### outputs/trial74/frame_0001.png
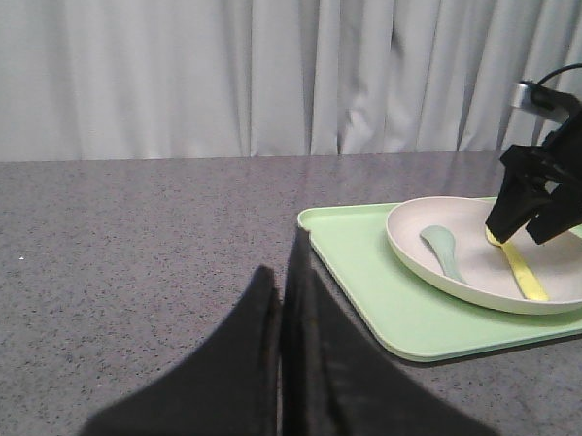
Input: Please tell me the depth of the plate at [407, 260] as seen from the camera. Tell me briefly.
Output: Maybe 18.8 in.
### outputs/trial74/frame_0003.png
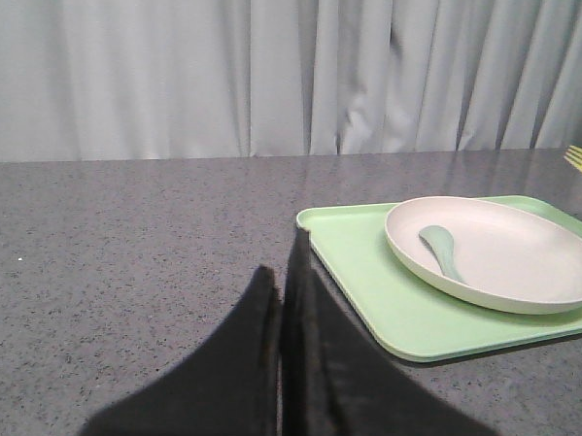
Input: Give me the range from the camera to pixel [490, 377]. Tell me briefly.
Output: Somewhere near 15.0 in.
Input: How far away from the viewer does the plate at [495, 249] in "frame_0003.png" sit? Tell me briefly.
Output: Around 22.1 in.
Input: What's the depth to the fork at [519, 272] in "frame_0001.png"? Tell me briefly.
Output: I'd say 19.9 in.
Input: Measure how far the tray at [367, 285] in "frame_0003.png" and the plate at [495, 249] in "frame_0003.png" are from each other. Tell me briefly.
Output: They're about 7.3 in apart.
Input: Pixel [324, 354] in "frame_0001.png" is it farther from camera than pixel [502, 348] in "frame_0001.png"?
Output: no
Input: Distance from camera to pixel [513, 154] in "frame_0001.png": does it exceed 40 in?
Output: no
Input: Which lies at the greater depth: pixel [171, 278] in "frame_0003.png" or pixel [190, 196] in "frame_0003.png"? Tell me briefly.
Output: pixel [190, 196] in "frame_0003.png"
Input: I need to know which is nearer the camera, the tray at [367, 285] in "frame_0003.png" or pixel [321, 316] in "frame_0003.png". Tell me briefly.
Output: Should be pixel [321, 316] in "frame_0003.png".
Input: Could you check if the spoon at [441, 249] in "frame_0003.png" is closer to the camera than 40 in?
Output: yes
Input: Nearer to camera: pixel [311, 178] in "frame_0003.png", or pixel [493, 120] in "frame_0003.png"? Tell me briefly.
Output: I'd say pixel [311, 178] in "frame_0003.png".
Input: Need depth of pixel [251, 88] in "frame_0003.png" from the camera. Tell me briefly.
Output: 29.8 in or so.
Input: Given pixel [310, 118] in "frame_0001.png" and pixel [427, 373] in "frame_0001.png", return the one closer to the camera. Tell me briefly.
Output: Should be pixel [427, 373] in "frame_0001.png".
